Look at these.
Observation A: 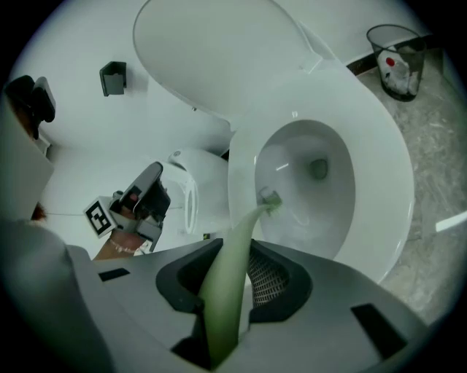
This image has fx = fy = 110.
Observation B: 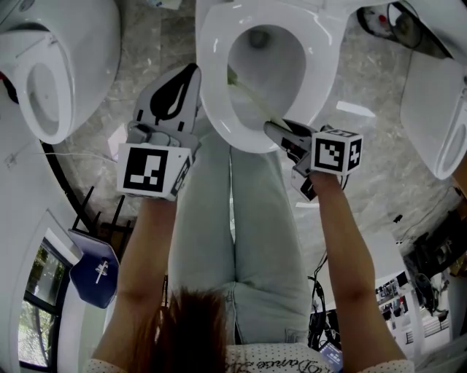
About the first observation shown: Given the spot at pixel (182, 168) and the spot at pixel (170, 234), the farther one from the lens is the spot at pixel (170, 234).
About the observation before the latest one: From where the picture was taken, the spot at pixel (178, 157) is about 67.1 centimeters away.
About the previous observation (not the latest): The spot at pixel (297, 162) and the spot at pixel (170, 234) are 145.9 centimeters apart.
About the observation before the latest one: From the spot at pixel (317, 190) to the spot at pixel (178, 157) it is 76.1 centimeters.
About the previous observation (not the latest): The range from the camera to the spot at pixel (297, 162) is 35.8 centimeters.
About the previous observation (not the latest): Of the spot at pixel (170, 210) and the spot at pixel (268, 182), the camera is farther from the spot at pixel (170, 210).
